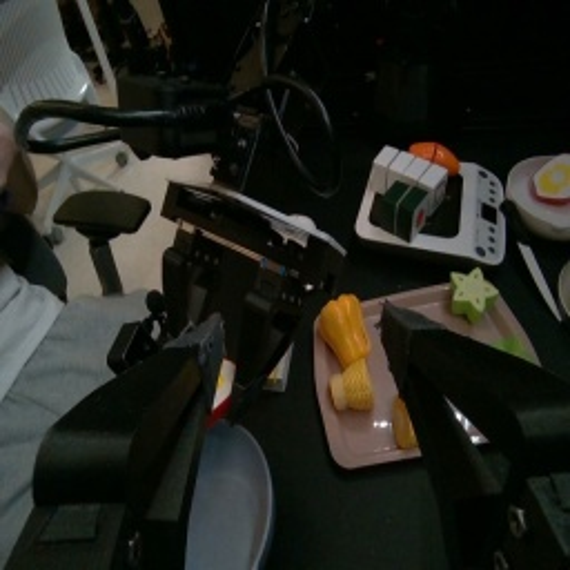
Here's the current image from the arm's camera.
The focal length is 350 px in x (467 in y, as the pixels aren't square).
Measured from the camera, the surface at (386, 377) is 16.8 inches away.
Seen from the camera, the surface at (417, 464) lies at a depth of 14.5 inches.
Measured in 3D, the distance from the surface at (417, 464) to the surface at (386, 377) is 3.3 inches.
